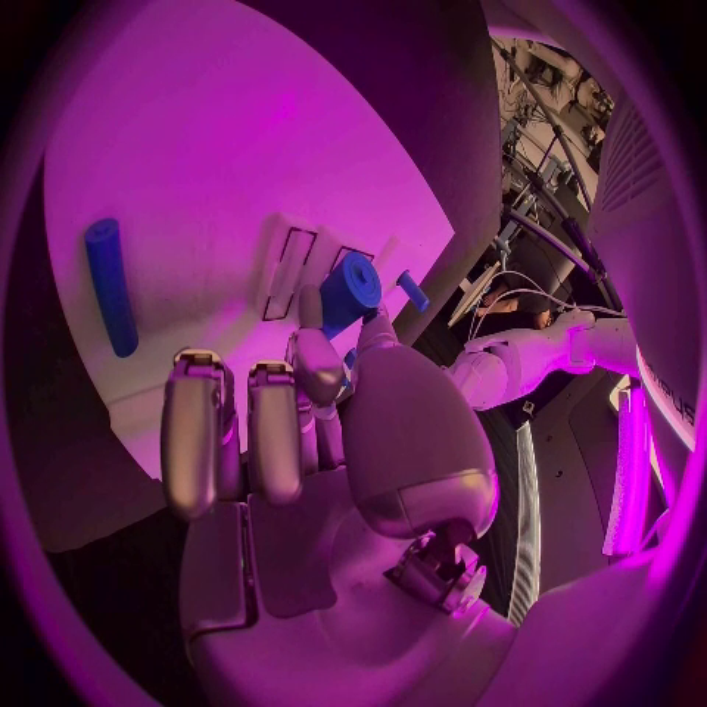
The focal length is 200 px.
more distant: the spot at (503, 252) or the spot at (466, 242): spot at (503, 252)
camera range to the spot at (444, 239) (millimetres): 250
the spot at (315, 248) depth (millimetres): 106
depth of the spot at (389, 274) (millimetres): 207
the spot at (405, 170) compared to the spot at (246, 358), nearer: spot at (405, 170)
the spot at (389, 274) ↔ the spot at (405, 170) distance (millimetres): 97
